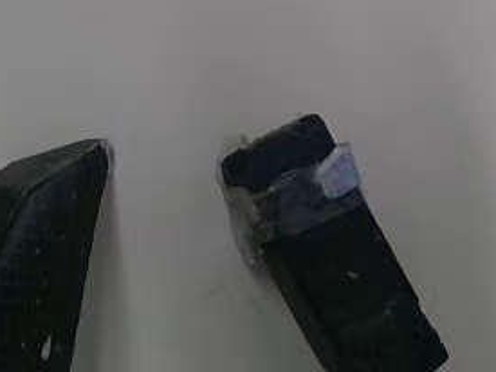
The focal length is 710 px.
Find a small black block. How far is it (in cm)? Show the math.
Position in the image: (330, 264)
Edge pixels: (274, 286), (383, 234)
Size in pixels = √((383 - 274)² + (286 - 234)²) = 121 px
True size ≈ 1.7 cm
Depth = focal length × true size / size in pixels = 710 × 1.7 / 121 = 10.0 cm
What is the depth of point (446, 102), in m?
0.122
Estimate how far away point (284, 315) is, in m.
0.107
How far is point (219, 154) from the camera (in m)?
0.110
